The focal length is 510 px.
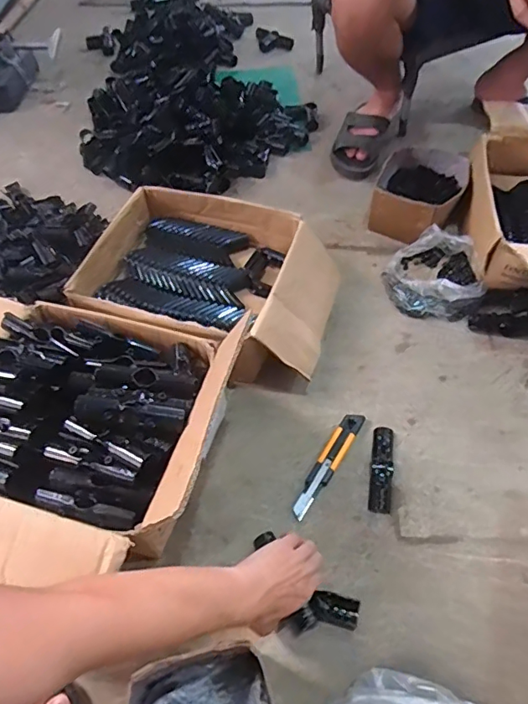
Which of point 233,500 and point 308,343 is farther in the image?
point 308,343

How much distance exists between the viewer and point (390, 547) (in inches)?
27.55

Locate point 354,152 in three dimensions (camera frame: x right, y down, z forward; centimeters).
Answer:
(21.1, -46.2, 118.4)

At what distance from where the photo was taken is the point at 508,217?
3.226ft

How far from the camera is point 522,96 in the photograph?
119.7 cm

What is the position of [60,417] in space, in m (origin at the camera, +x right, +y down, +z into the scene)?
(-0.257, 0.083, 0.647)

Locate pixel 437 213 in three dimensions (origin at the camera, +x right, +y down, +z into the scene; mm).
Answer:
(332, -265, 974)

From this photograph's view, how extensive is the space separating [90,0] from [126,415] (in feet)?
6.072

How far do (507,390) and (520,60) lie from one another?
824mm

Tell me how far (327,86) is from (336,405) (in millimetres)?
1017

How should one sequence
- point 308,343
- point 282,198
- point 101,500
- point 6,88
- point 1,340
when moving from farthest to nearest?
point 6,88
point 282,198
point 308,343
point 1,340
point 101,500

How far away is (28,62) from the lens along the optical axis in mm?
1368

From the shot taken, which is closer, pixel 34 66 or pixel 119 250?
pixel 119 250

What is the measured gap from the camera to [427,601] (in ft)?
2.167

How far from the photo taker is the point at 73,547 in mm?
589

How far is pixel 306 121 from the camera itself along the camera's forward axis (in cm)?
126.5

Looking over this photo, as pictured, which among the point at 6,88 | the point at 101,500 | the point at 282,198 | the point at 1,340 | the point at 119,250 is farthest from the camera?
the point at 6,88

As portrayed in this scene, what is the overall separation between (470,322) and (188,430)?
56.4cm

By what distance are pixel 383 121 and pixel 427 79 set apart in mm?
206

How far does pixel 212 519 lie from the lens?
0.723 meters

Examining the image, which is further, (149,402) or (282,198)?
(282,198)

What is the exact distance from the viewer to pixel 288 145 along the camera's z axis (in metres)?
1.215

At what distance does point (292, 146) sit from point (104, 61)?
0.703 m
